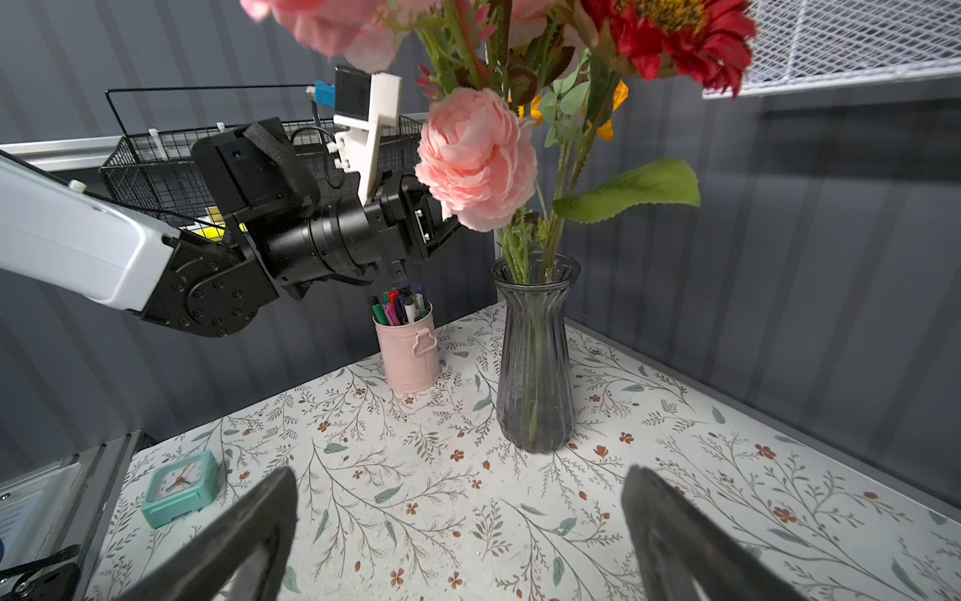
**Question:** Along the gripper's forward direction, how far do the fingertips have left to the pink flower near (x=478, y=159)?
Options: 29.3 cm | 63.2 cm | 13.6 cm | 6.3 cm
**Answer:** 13.6 cm

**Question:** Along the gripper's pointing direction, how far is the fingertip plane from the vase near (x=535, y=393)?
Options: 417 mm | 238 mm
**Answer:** 238 mm

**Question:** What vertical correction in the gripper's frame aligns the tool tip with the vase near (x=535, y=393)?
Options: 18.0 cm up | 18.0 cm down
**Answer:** 18.0 cm down

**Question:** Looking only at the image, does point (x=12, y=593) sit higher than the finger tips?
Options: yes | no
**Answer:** no

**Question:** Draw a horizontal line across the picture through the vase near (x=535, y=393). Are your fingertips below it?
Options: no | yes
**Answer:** yes

